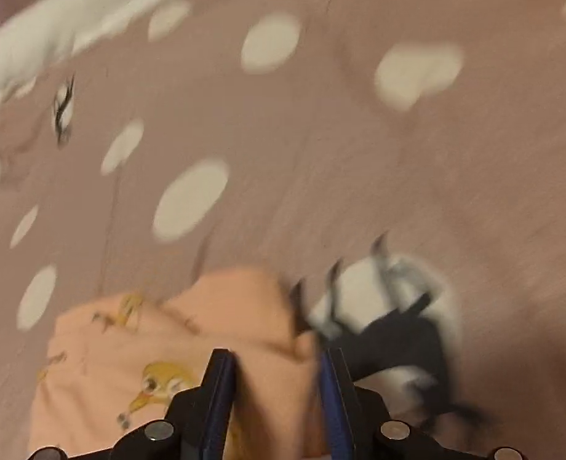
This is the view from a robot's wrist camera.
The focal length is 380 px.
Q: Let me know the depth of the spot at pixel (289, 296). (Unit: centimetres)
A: 17.8 cm
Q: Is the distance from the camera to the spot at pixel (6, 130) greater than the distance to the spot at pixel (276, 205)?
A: yes
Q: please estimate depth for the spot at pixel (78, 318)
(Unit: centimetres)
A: 20.1 cm
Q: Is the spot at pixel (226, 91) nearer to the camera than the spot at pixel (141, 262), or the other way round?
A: the spot at pixel (141, 262)
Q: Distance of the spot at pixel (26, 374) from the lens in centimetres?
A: 24.9 cm
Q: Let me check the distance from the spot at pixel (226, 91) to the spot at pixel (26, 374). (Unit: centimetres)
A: 31.6 cm
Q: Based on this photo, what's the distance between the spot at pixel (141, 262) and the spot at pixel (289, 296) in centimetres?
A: 13.0 cm
